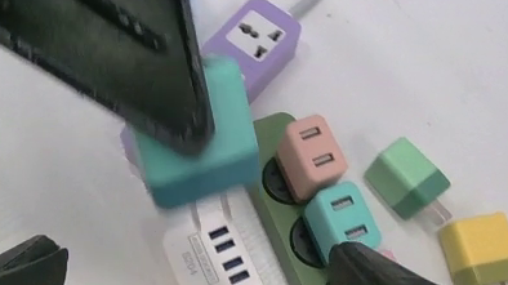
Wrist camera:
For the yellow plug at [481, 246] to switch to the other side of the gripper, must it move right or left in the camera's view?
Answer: Left.
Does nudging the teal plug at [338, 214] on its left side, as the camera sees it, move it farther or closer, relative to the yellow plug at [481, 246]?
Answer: Closer.
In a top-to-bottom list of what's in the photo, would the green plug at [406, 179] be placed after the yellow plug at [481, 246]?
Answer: No.
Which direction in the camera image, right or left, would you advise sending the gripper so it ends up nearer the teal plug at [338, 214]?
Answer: Right.
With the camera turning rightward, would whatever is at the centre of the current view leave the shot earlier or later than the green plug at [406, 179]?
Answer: Earlier.
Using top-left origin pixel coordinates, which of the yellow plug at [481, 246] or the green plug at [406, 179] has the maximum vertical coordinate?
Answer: The yellow plug.
